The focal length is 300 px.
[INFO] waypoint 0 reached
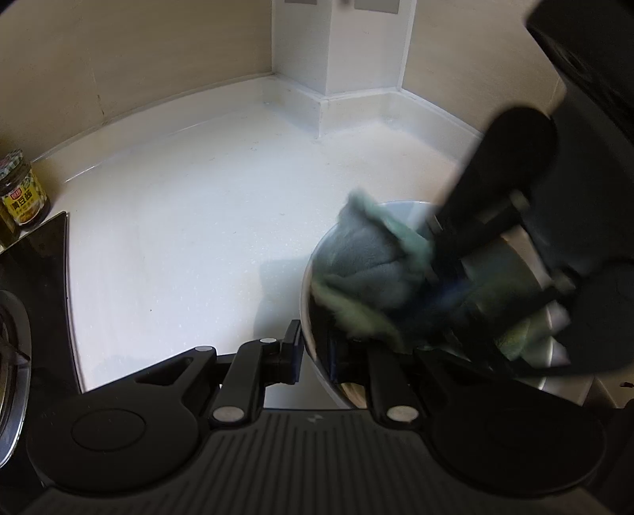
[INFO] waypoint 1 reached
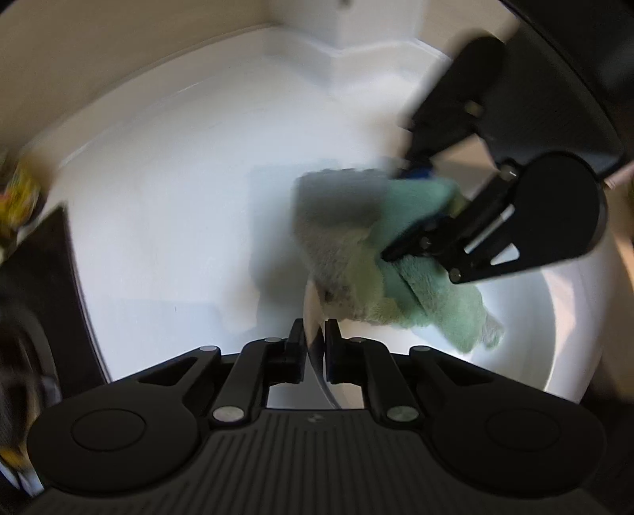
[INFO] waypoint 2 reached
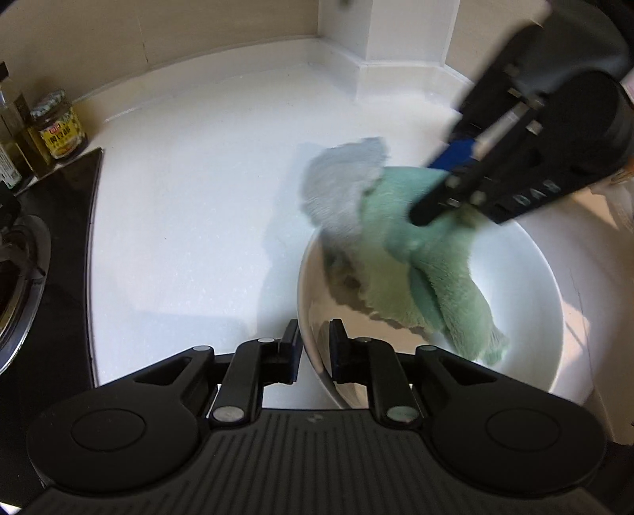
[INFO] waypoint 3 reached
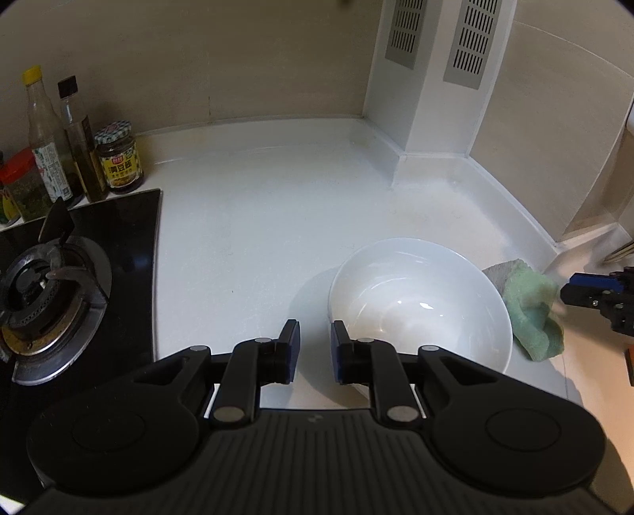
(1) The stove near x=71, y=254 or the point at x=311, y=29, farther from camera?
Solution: The point at x=311, y=29
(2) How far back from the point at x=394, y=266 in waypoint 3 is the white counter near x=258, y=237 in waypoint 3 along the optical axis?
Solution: Approximately 80 mm
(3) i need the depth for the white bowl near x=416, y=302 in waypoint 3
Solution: Approximately 291 mm
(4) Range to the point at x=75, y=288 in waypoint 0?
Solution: Approximately 229 mm
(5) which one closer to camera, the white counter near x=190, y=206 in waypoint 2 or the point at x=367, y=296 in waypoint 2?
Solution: The point at x=367, y=296 in waypoint 2
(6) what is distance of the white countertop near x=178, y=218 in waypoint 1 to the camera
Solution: Approximately 260 mm
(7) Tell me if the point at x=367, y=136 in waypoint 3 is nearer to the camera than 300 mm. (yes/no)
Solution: No
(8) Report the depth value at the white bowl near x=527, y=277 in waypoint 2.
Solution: Approximately 172 mm
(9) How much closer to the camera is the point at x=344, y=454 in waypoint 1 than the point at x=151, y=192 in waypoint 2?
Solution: 220 mm
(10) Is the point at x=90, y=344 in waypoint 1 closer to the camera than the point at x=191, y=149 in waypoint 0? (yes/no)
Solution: Yes
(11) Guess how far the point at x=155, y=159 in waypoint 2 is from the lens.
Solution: Approximately 295 mm
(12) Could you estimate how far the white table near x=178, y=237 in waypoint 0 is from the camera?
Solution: Approximately 276 mm
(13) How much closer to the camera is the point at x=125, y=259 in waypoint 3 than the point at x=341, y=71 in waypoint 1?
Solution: 66 mm
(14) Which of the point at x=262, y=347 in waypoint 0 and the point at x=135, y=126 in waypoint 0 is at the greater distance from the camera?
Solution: The point at x=135, y=126 in waypoint 0
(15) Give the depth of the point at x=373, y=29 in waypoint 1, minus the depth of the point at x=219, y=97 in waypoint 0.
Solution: -77 mm
